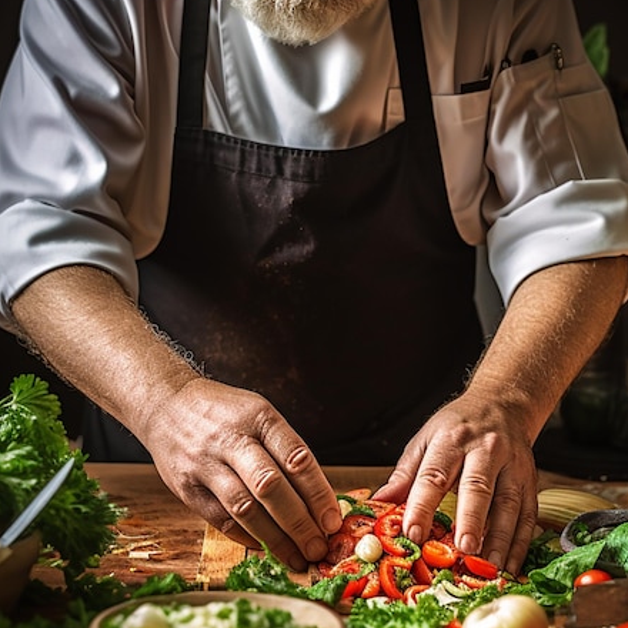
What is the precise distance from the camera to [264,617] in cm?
167

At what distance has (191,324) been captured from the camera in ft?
9.13

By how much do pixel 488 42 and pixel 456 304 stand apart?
58cm

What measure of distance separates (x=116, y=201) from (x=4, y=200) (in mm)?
211

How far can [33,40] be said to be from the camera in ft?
8.60

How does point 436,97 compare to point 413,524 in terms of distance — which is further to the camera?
point 436,97

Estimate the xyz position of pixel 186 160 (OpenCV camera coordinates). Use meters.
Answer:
(-0.26, -0.31, 2.71)

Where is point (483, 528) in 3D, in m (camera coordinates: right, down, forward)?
(0.27, 0.34, 2.12)

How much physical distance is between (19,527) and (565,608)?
2.69 feet

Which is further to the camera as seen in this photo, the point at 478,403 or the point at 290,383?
the point at 290,383

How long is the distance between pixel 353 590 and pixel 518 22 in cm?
131

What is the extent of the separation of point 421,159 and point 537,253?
0.34 metres

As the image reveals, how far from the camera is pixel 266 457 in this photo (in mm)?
2076

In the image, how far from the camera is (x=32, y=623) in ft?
5.80

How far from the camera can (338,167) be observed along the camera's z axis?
272cm

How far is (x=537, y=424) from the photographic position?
7.75 ft

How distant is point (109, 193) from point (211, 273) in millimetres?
285

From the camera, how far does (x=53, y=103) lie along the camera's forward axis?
101 inches

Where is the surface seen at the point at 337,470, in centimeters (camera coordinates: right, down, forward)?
(5, 32, 270)

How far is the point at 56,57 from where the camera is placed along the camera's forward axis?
2597mm
